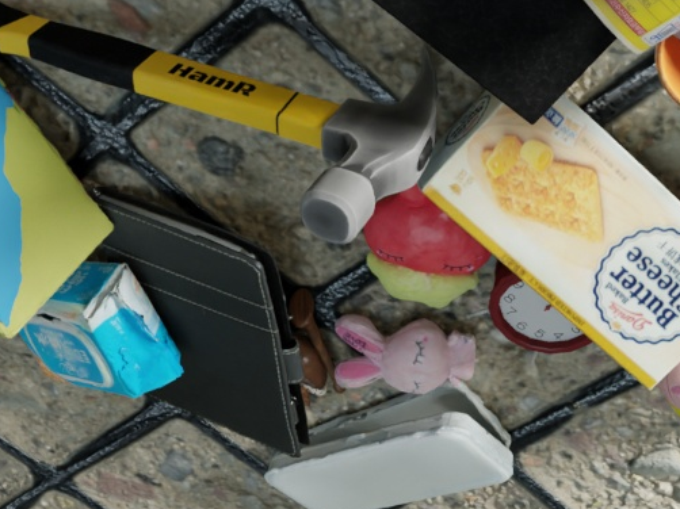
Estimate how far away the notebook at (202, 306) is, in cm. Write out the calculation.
Edge pixels: (97, 192), (297, 452)
Physical size ~ 24.7 cm
Apparent size = sqrt((297 - 97)**2 + (452 - 192)**2) = 328 px
Focal length ~ 1240 px
Depth = focal length * physical size / apparent size = 1240 * 24.7 / 328 = 93.4 cm
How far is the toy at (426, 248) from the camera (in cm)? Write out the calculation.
Edge pixels: (378, 202), (472, 289)
Physical size ~ 8.8 cm
Apparent size = sqrt((472 - 378)**2 + (289 - 202)**2) = 128 px
Depth = focal length * physical size / apparent size = 1240 * 8.8 / 128 = 85.2 cm
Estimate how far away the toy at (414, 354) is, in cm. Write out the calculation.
Edge pixels: (336, 334), (476, 342)
Physical size ~ 10.6 cm
Apparent size = sqrt((476 - 336)**2 + (342 - 334)**2) = 140 px
Depth = focal length * physical size / apparent size = 1240 * 10.6 / 140 = 93.9 cm
